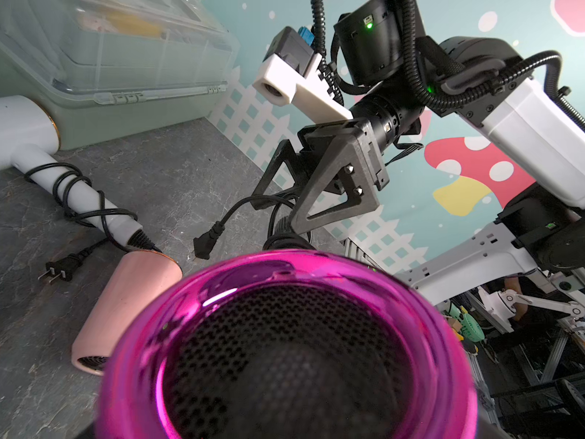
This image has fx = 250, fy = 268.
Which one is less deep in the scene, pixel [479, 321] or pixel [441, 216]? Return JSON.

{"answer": "pixel [441, 216]"}

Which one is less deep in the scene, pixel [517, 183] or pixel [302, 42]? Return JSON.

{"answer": "pixel [302, 42]"}

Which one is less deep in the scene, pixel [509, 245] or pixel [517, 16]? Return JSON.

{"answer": "pixel [509, 245]"}

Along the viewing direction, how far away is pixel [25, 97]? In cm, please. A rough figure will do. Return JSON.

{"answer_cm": 31}

